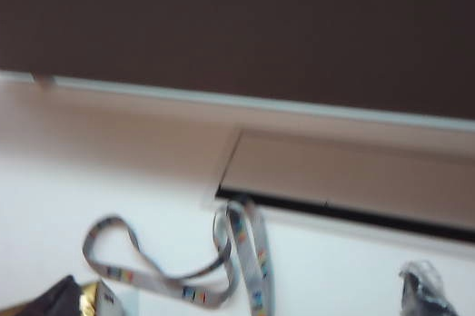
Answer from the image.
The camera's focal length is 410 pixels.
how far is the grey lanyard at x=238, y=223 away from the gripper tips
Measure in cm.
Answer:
About 32.7 cm.
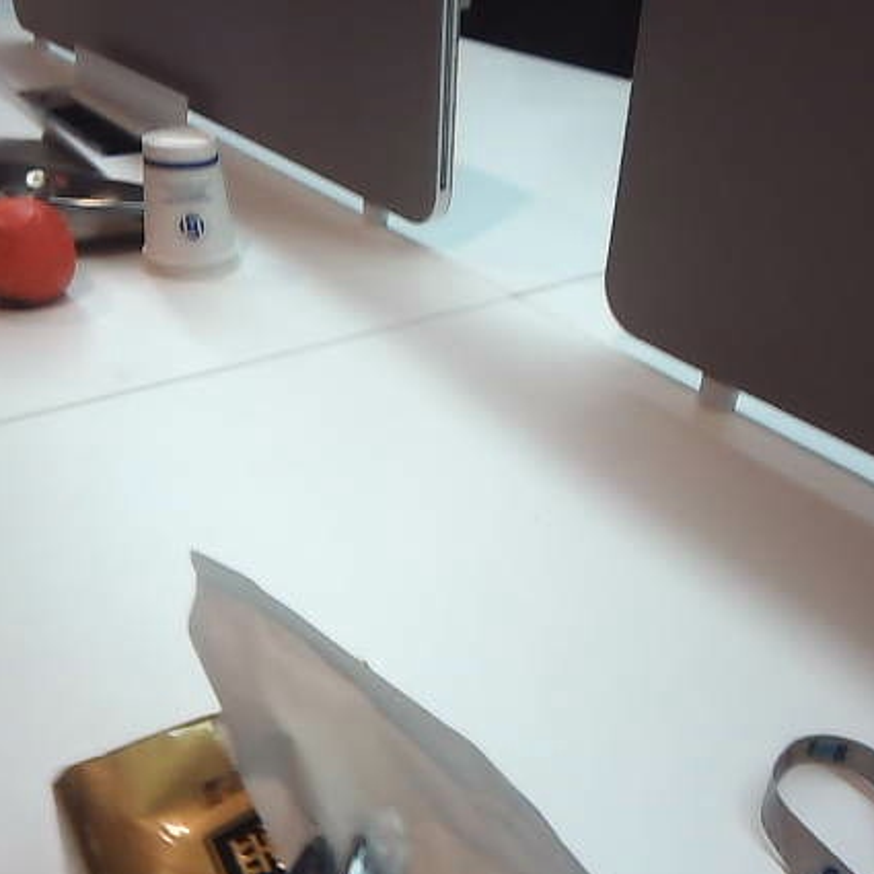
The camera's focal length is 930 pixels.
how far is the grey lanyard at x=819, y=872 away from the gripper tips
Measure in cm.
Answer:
About 26.7 cm.
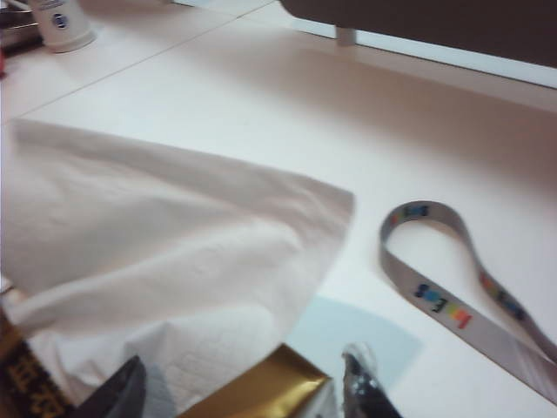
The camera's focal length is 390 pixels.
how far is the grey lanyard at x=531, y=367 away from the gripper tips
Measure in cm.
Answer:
About 13.9 cm.
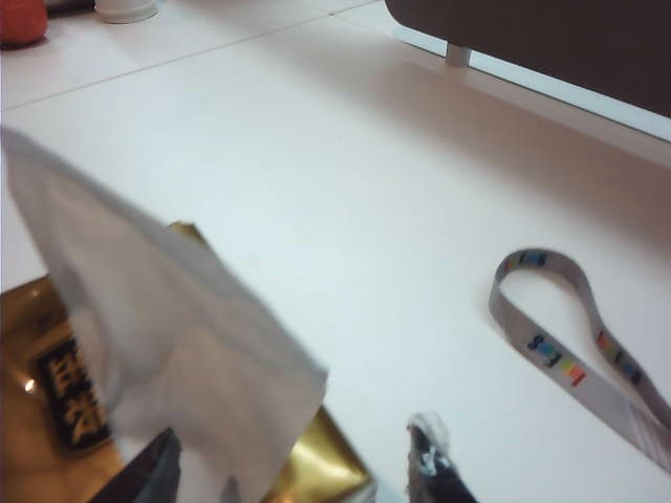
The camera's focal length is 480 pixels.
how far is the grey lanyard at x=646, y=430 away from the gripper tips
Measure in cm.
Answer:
About 17.2 cm.
